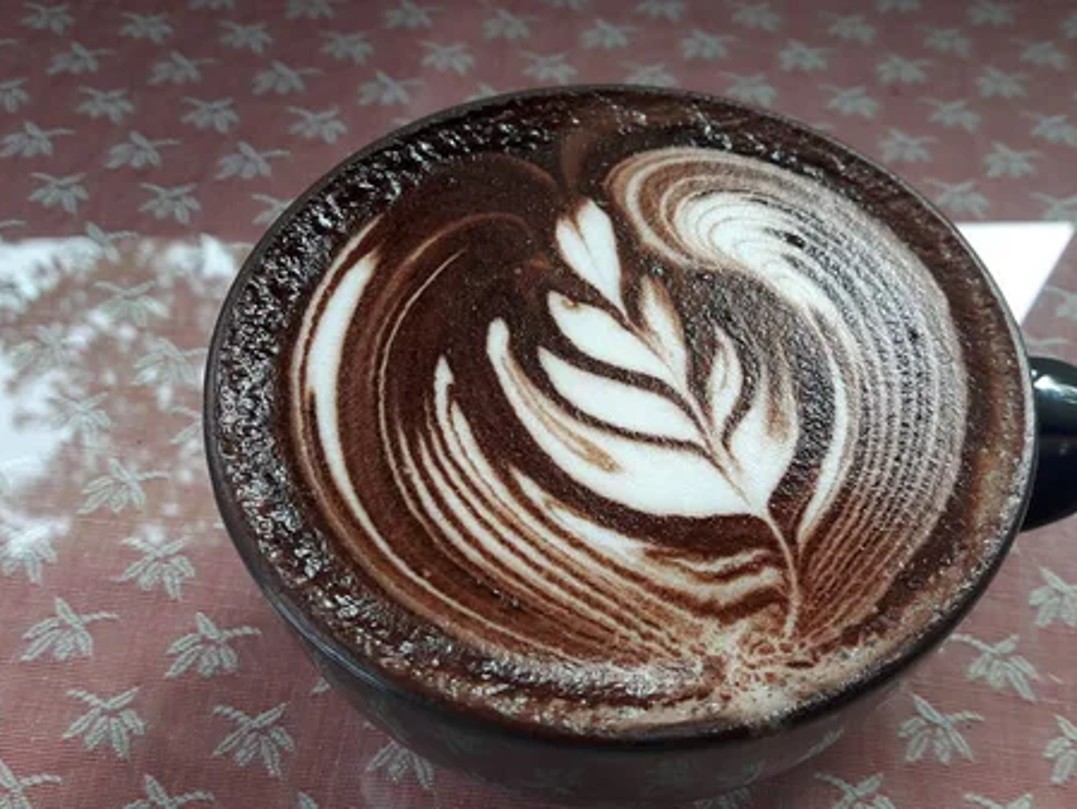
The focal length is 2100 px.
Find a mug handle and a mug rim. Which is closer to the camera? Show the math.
Mug handle: pixel (1073, 440), depth ≈ 28.3 cm
Mug rim: pixel (562, 733), depth ≈ 24.1 cm
Depths: 24.1 < 28.3
Closer: mug rim
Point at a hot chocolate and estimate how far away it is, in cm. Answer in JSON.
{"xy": [629, 414], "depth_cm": 27.3}
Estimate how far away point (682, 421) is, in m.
0.272
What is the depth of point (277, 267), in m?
0.280
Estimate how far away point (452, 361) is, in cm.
27.6
